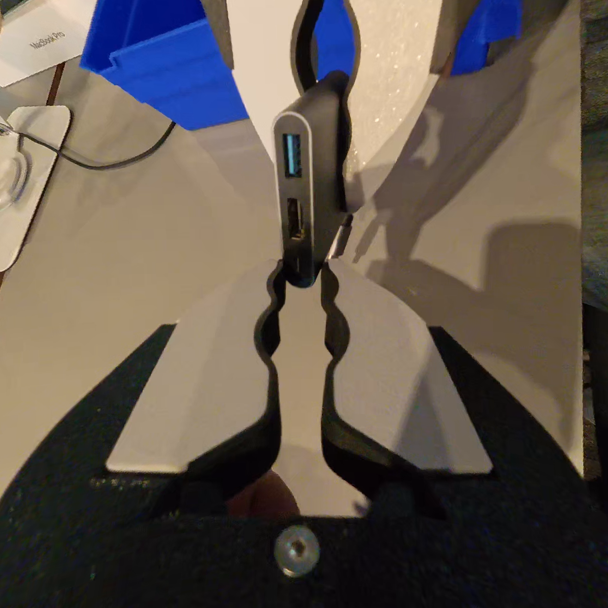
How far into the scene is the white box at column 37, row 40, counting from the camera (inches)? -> Approximately 18.3 inches.
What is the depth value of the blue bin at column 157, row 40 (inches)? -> Approximately 9.4 inches.
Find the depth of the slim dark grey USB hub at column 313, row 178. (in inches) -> Approximately 4.1 inches.
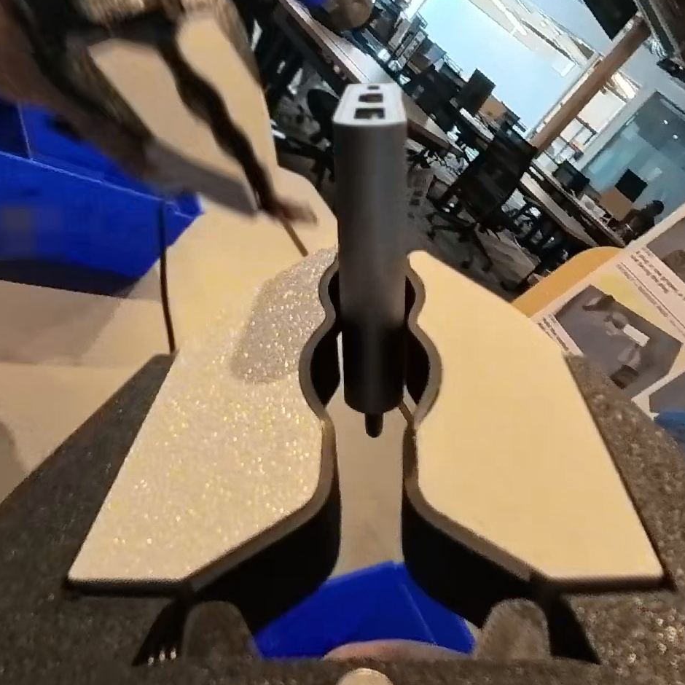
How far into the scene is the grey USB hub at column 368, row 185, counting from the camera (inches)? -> Approximately 3.4 inches.
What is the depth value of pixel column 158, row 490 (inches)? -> Approximately 3.0 inches.
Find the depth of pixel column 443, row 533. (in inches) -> Approximately 2.8 inches.
